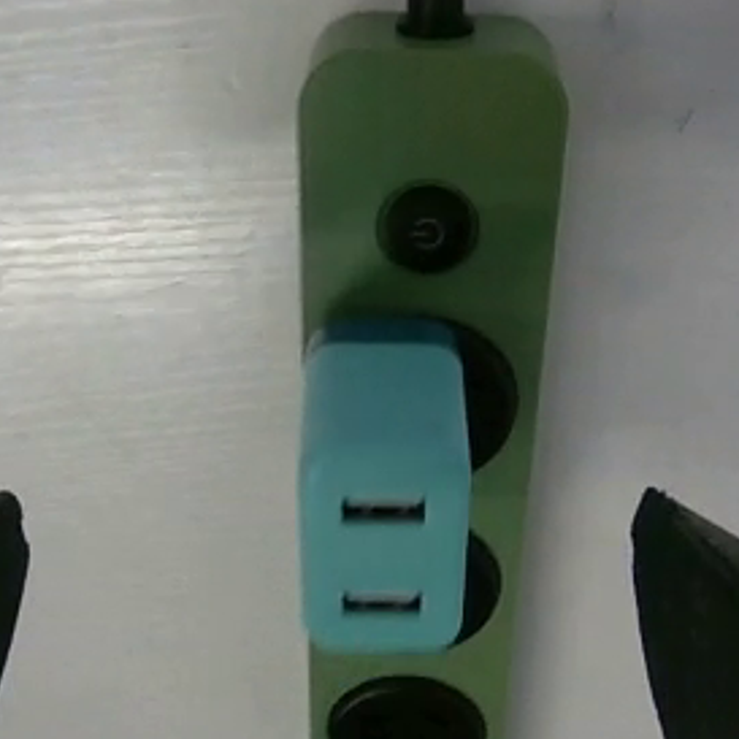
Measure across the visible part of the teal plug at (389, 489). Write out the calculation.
Physical span ≈ 2.4 cm
Opposite edges: (301, 489), (469, 489)
Apparent span = 469 − 301 = 168 px
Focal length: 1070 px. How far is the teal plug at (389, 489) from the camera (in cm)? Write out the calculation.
Distance = focal length × physical span / apparent span = 1070 × 2.4 / 168 = 15.3 cm
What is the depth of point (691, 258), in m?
0.22
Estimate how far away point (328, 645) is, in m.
0.17
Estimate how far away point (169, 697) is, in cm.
28.5
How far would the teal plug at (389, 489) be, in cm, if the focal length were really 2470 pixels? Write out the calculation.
Distance = focal length × physical span / apparent span = 2470 × 2.4 / 168 = 35.3 cm
